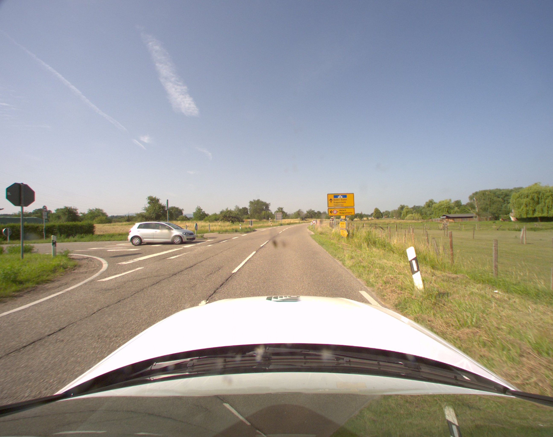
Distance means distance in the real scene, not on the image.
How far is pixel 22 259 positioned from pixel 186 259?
242 inches

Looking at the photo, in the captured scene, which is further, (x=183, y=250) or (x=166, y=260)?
(x=183, y=250)

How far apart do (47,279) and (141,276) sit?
2.37 m

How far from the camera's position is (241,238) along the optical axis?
17.9m

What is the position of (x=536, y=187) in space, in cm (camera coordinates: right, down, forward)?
(8368, -974, 6752)

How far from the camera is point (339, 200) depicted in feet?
59.8

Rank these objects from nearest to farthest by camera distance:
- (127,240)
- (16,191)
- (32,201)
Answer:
(16,191) → (32,201) → (127,240)

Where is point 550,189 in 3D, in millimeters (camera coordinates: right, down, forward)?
(82821, -8505, 63489)

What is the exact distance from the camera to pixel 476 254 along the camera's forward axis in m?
13.7

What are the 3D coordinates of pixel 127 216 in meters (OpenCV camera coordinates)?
(-52.21, -0.20, 70.48)

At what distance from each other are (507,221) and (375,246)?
106 meters

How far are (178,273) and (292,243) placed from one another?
8796 millimetres

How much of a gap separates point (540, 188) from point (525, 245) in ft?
254

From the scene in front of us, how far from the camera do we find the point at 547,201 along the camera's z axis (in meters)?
63.4

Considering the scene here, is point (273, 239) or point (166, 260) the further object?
point (273, 239)

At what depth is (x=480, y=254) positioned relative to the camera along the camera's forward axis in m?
13.9

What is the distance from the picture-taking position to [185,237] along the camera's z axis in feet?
45.7

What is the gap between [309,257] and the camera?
8.53 meters

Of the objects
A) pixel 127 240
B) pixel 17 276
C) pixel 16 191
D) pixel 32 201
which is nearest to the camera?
pixel 17 276

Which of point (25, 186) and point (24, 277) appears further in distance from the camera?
point (25, 186)

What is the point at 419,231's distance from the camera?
4090 centimetres

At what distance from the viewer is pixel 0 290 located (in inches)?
178

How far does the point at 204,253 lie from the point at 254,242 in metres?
4.83
